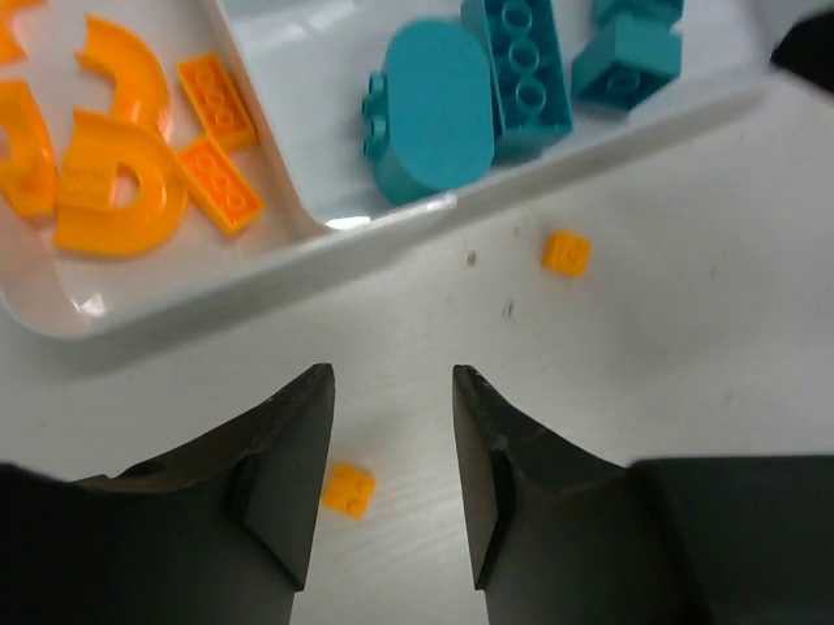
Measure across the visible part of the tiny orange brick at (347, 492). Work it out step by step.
Real span ≈ 1.8 cm
Endpoints: (340, 513), (357, 467)
Apparent span = √((357 − 340)² + (513 − 467)²) = 49 px
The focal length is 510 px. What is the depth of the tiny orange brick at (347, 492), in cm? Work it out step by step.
Distance from the camera = focal length × real span ÷ apparent span = 510 × 1.8 ÷ 49 = 18.7 cm
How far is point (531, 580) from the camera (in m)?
0.066
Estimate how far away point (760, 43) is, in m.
0.260
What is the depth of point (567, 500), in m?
0.046
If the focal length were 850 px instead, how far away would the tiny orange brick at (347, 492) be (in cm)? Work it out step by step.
Distance from the camera = focal length × real span ÷ apparent span = 850 × 1.8 ÷ 49 = 31.2 cm
